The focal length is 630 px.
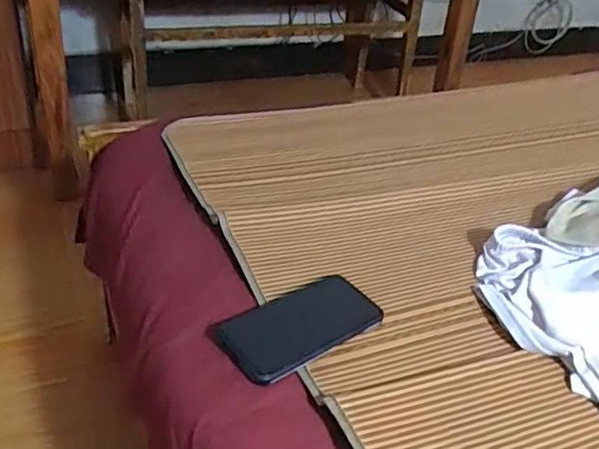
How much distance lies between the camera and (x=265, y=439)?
53.2 centimetres

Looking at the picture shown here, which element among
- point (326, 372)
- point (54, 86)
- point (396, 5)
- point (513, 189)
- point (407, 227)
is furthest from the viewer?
point (396, 5)

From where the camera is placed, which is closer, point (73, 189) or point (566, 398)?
point (566, 398)

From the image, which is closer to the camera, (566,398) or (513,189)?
(566,398)

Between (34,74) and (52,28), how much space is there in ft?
0.563

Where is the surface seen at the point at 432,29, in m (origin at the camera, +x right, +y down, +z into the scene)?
(0.464, -0.681, 2.183)

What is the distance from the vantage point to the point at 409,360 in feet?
2.019

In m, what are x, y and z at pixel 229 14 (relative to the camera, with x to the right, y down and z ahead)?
(-0.244, -0.737, 2.196)

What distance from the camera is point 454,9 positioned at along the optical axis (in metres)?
1.838

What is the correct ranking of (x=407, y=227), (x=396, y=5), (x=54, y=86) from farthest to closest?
(x=396, y=5) → (x=54, y=86) → (x=407, y=227)

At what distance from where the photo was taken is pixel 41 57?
148.8 cm

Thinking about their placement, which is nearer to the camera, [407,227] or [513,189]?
[407,227]

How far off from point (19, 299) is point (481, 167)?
998mm

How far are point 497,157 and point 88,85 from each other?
1767mm

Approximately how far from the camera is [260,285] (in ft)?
2.230

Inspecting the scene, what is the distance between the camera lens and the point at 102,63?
215.9 cm

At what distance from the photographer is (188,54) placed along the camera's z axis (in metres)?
2.286

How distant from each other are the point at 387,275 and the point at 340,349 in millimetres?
138

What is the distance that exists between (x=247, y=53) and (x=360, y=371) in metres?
2.102

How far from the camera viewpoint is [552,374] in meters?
0.605

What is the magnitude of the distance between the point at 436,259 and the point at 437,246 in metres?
0.027

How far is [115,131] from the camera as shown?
3.241ft

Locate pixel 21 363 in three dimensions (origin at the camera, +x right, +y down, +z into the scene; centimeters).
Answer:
(-51.8, 26.0, 116.8)
